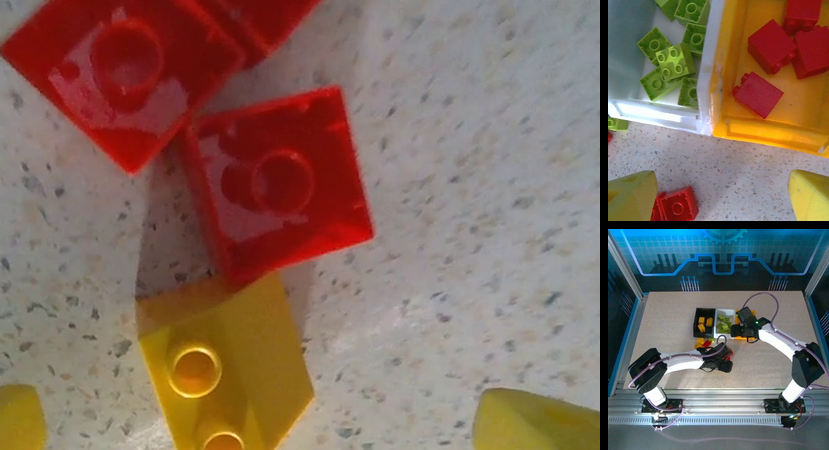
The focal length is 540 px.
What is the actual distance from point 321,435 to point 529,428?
0.220 ft

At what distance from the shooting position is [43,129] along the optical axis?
11.0 cm

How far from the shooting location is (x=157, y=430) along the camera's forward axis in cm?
12.3

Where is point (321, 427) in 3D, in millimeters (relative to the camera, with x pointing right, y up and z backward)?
(5, -51, -136)

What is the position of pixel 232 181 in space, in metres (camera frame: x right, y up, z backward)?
(-0.013, 0.008, -0.102)

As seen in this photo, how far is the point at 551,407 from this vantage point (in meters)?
0.085

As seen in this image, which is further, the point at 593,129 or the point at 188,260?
the point at 593,129

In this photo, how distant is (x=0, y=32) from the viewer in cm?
10.6

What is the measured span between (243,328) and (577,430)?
2.15 inches

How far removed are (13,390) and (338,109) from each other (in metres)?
0.077

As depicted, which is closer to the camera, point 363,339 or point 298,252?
point 298,252

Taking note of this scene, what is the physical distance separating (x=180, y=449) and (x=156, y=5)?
0.081 meters

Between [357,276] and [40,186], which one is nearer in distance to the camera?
[40,186]

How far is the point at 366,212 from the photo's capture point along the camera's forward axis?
4.33 inches

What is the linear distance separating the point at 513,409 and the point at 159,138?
0.240 feet

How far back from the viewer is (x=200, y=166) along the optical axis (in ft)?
0.326

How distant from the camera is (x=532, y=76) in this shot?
148 mm

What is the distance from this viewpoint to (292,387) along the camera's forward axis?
0.369ft

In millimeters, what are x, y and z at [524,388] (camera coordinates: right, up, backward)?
(62, -45, -154)

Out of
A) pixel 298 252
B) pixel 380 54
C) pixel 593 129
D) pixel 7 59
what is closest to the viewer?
pixel 7 59

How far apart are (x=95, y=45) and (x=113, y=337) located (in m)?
0.063

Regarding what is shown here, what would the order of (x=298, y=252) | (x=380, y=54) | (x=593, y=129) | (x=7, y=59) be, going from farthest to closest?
(x=593, y=129), (x=380, y=54), (x=298, y=252), (x=7, y=59)

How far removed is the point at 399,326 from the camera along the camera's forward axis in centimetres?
14.1
